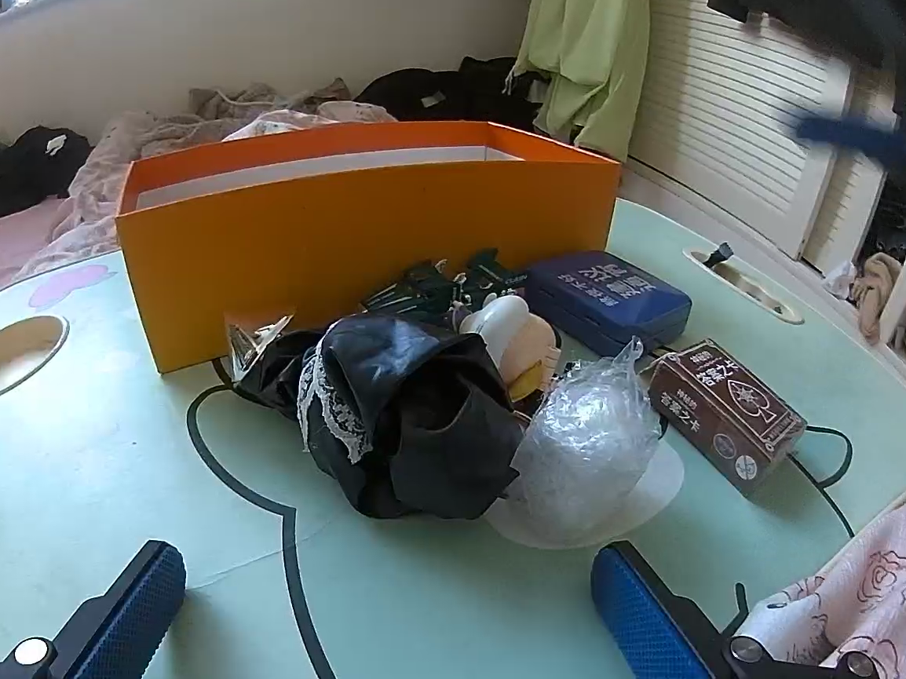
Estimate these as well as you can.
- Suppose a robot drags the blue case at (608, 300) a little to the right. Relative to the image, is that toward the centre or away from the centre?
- Away from the centre
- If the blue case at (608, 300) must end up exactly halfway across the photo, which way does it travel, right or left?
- Left
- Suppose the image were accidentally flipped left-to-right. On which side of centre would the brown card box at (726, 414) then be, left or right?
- Left
